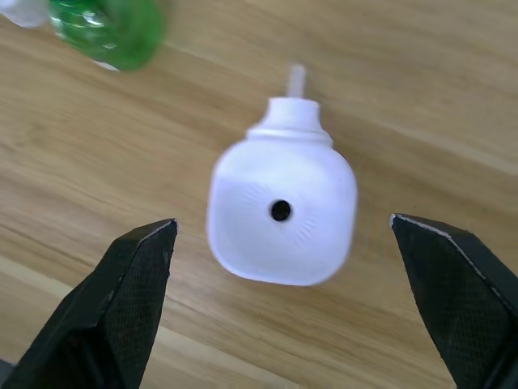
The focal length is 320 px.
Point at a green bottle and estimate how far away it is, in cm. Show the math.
Location: (119, 32)
Edges: (57, 35), (163, 35)
Span in pixels = 163 − 57 = 106 px
True span ≈ 4.7 cm
Distance = focal length × true span / span in pixels = 320 × 4.7 / 106 = 14.2 cm
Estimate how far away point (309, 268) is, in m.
0.113
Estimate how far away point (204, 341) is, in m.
0.171
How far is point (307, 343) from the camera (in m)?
0.167
